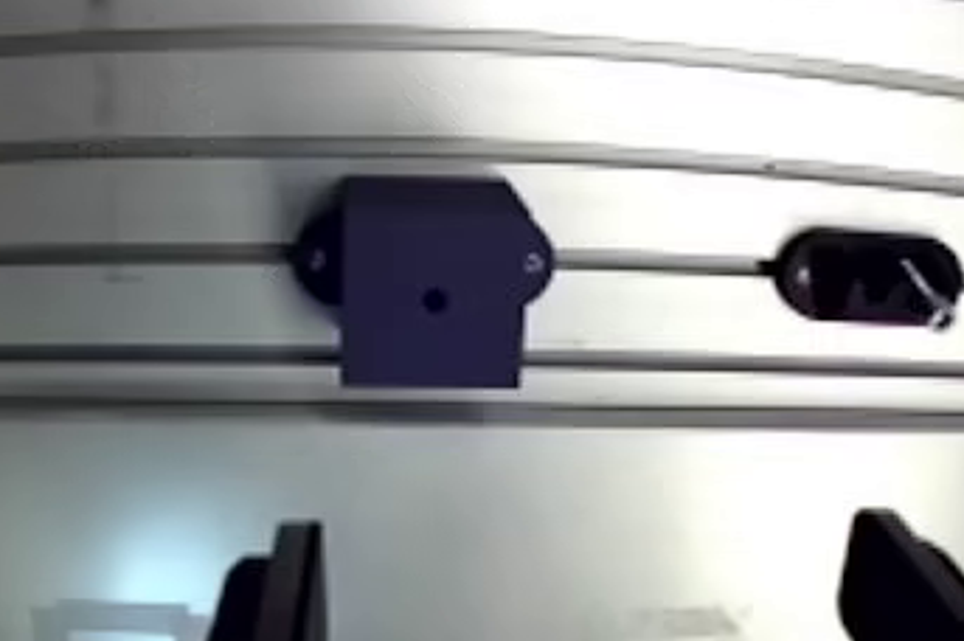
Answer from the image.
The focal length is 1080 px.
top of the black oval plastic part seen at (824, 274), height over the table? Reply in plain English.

It reaches 43 mm.

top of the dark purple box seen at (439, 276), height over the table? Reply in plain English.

Its top is 67 mm up.

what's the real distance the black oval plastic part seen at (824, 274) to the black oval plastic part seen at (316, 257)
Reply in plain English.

I get 242 mm.

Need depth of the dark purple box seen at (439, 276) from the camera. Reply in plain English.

Close to 426 mm.

